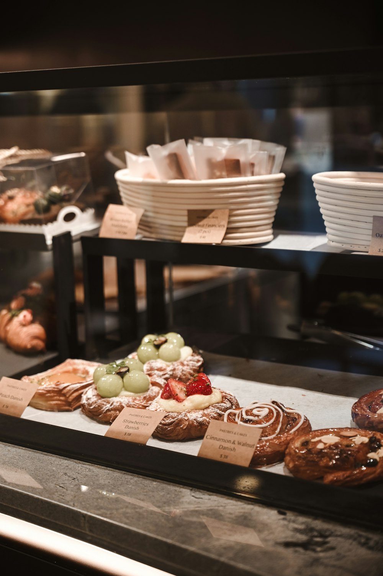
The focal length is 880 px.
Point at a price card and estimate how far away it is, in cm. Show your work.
Position in the image: (229, 442)
Edge pixels: (202, 442), (257, 443)
Apparent span = √((257 - 202)² + (443 - 442)²) = 55 px
Actual span ≈ 7.0 cm
Distance = focal length · actual span / apparent span = 880 · 7.0 / 55 = 112.0 cm
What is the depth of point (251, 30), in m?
1.15
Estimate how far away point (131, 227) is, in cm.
140.8
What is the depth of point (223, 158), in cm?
130.1
